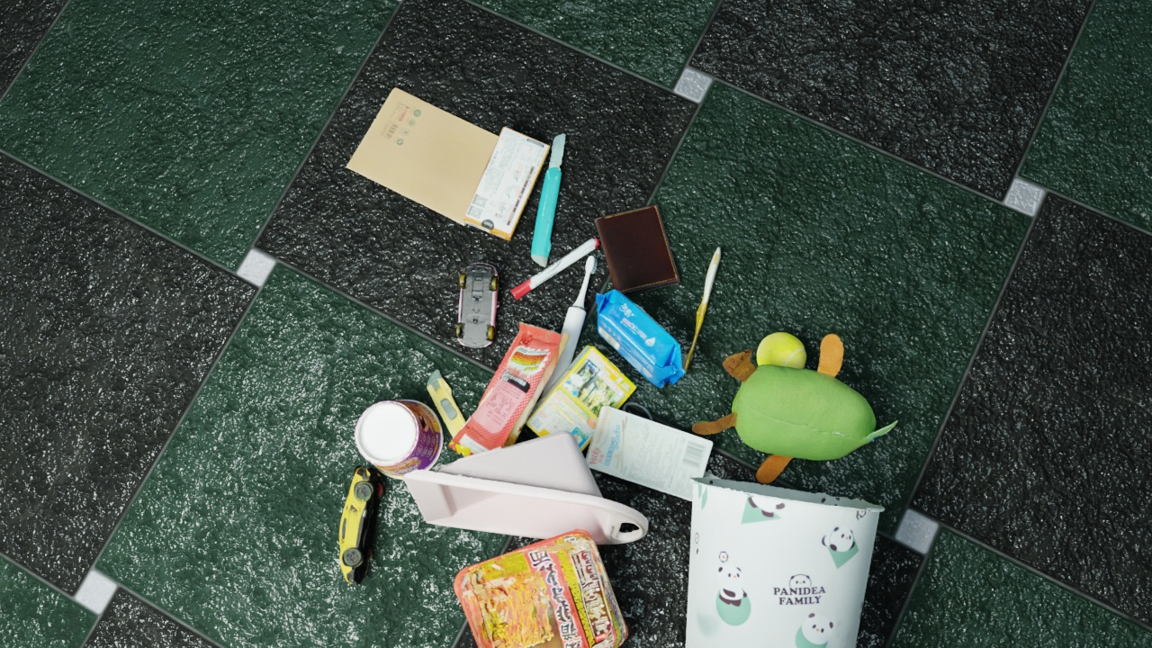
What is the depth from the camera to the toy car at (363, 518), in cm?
110.2
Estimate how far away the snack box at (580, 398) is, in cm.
112.2
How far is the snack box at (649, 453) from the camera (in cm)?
109.9
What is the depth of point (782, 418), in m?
1.03
